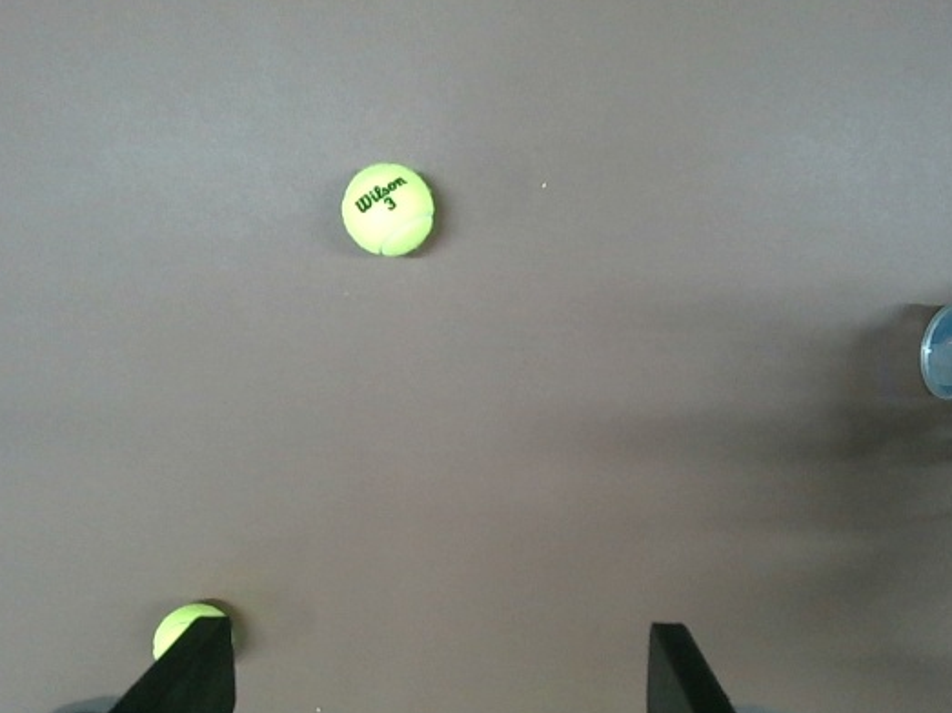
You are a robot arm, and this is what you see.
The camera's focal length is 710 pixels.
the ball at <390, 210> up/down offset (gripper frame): Up 16.6 centimeters.
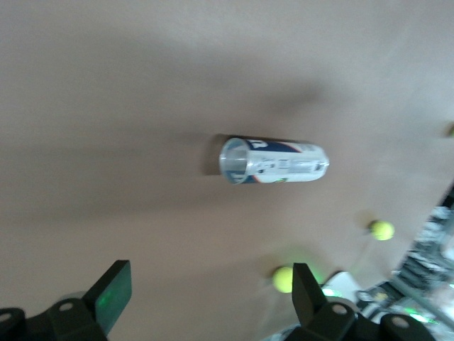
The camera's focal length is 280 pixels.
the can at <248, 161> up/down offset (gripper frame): Up 5.8 centimeters.
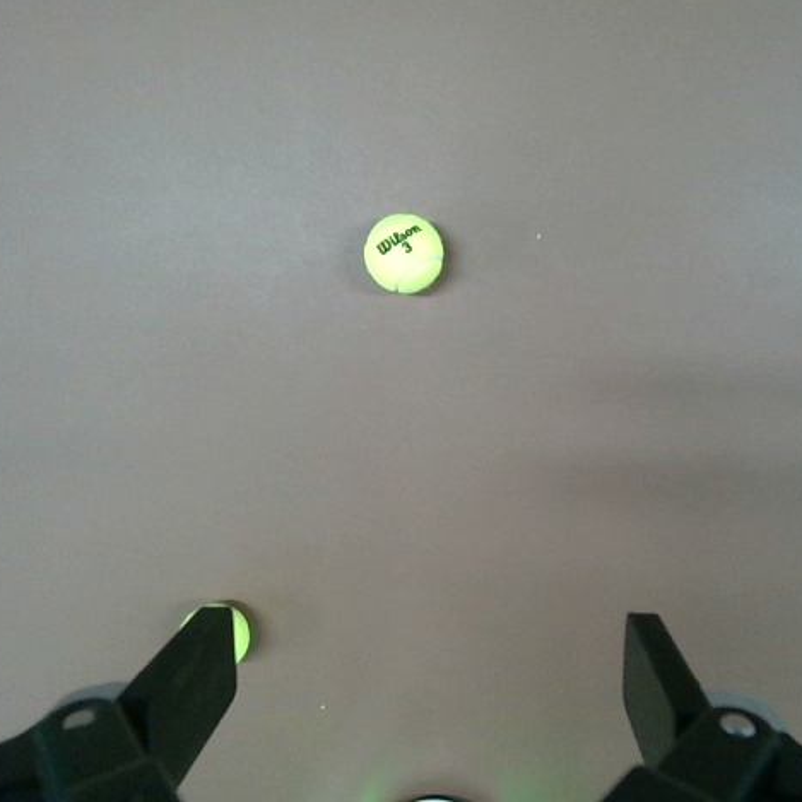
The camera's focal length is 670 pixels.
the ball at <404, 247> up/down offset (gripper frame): Up 15.5 centimeters.
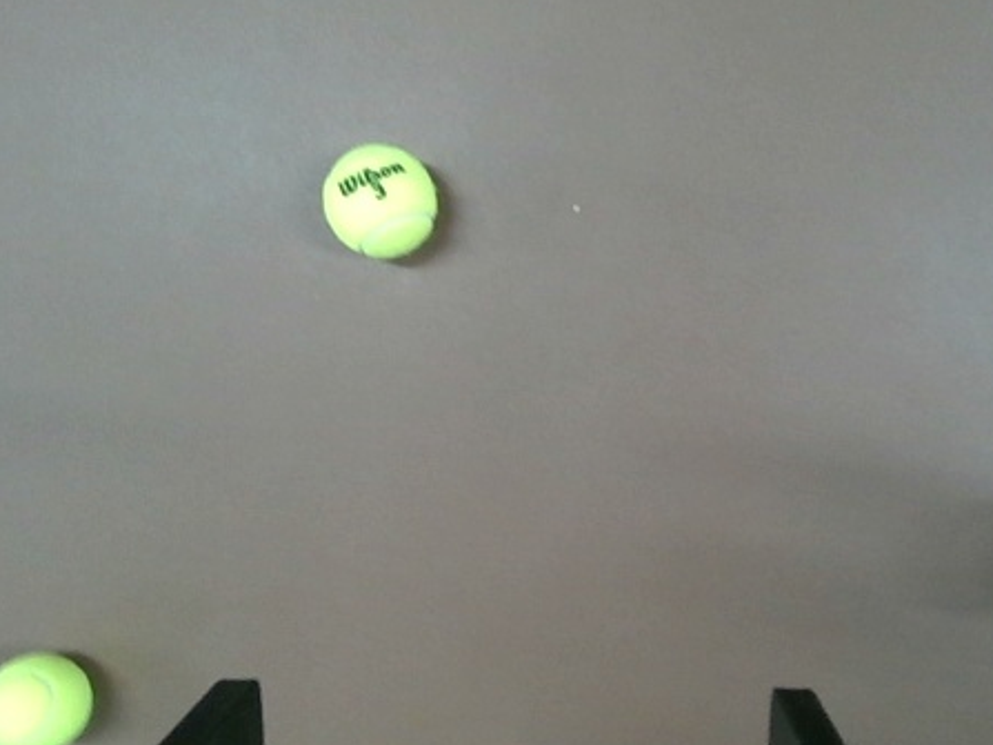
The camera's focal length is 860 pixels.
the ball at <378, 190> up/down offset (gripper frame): Up 16.2 centimeters.
